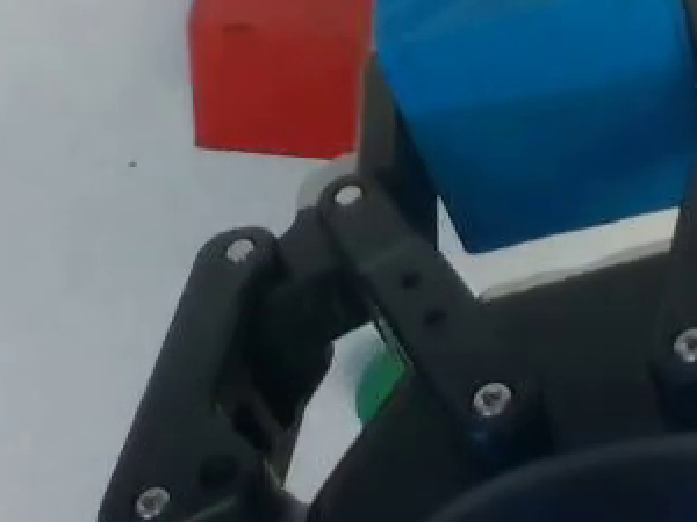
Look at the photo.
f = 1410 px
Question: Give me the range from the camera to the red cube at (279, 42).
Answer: 15.7 inches

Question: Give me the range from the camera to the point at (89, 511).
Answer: 26.2 inches

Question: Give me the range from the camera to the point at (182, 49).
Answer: 18.4 inches

